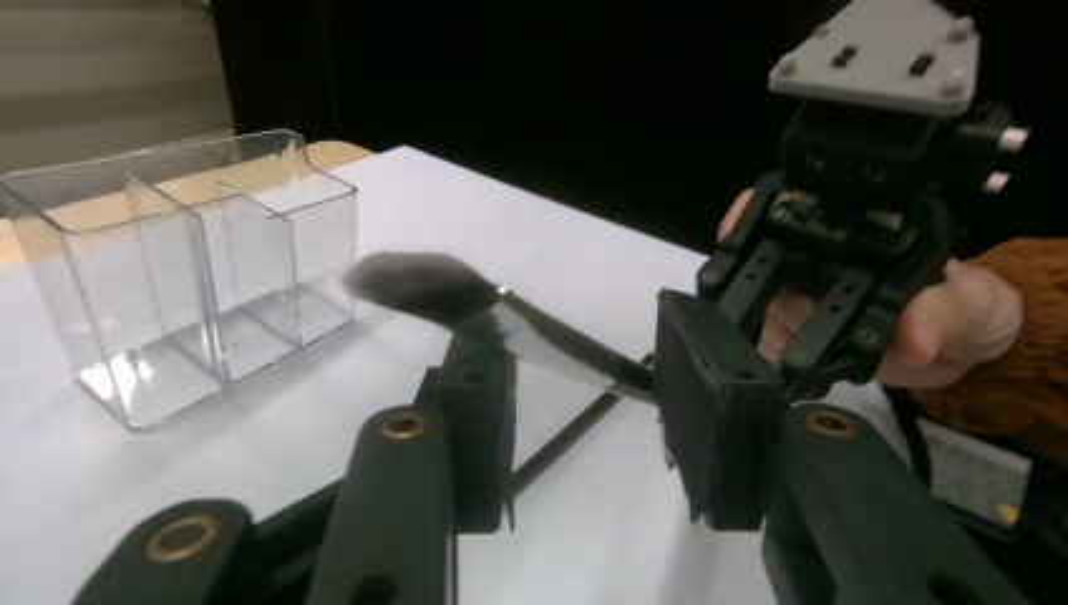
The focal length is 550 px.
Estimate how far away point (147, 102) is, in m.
1.289
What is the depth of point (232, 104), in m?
1.226
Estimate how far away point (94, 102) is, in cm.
120.5
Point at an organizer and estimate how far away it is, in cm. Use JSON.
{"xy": [187, 240], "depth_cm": 21.7}
